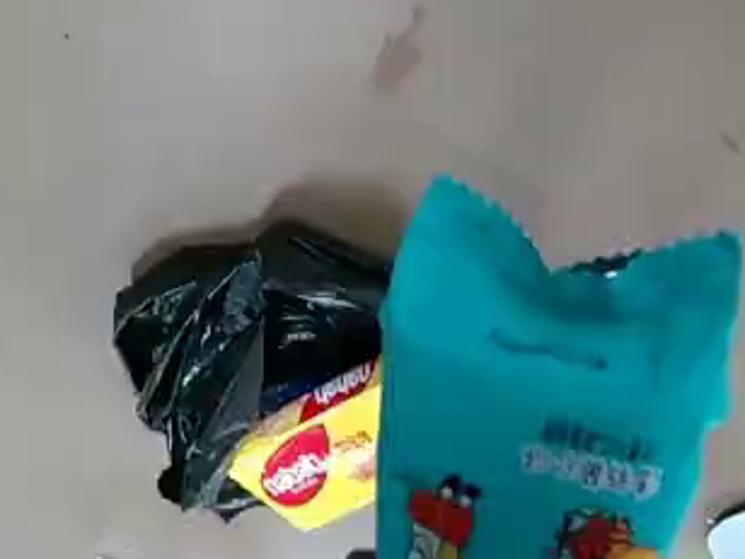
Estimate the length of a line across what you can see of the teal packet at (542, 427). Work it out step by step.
Physical size ≈ 4.6 cm
Edges: (386, 397), (701, 459)
Size in the image = √((701 - 386)² + (459 - 397)²) = 321 px
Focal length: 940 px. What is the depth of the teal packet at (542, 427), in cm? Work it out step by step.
Depth = focal length · physical size / size in the image = 940 · 4.6 / 321 = 13.5 cm
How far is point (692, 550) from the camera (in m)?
0.957
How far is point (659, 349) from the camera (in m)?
0.131
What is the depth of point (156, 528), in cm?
102.5
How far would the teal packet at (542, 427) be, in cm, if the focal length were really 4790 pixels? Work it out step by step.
Depth = focal length · physical size / size in the image = 4790 · 4.6 / 321 = 68.6 cm
